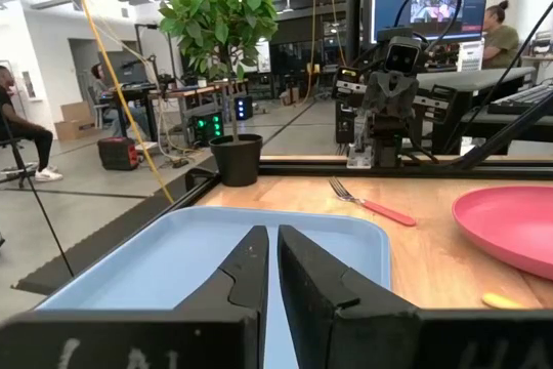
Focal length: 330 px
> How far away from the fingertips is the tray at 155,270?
37.8 cm
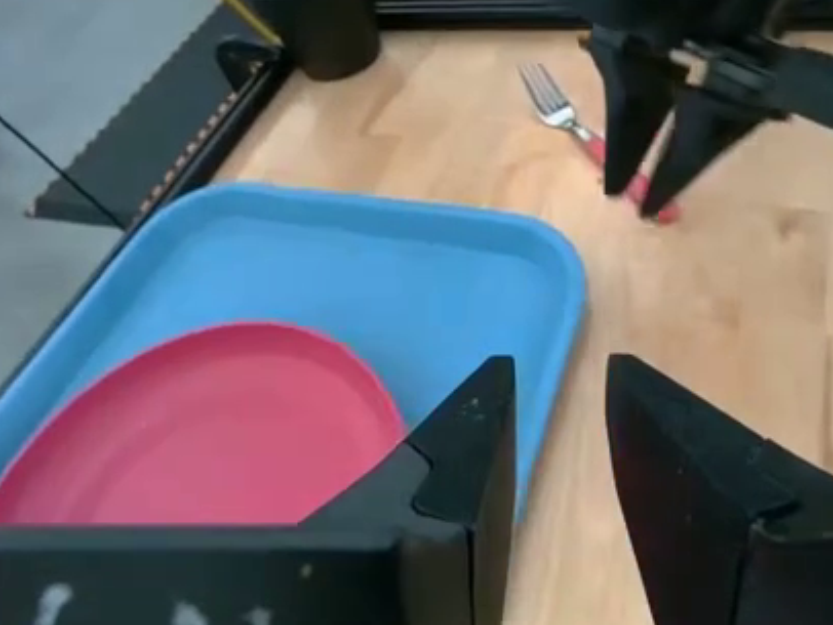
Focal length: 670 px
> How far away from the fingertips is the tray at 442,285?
34.3 cm
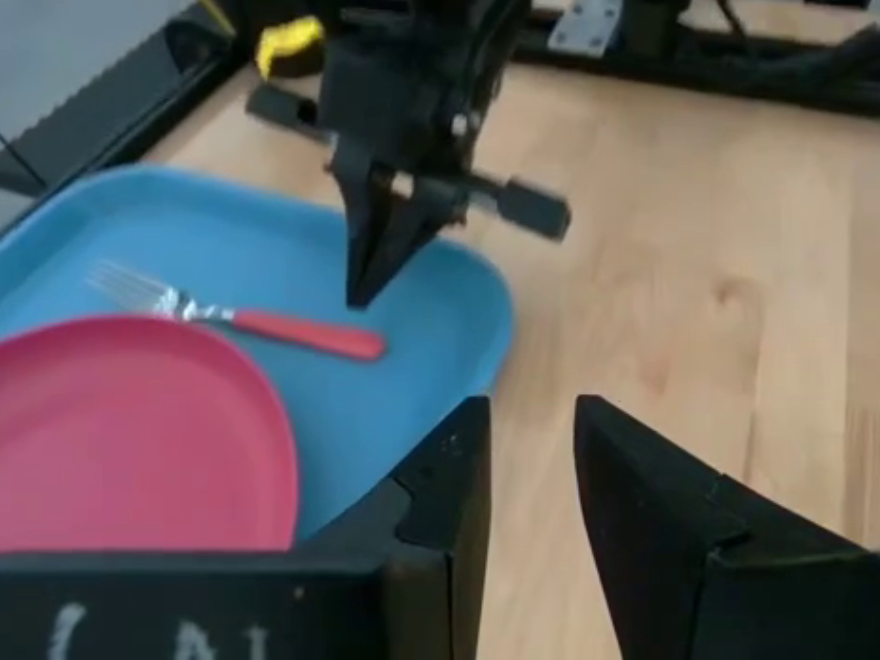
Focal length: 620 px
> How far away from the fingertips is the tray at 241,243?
37.4 cm
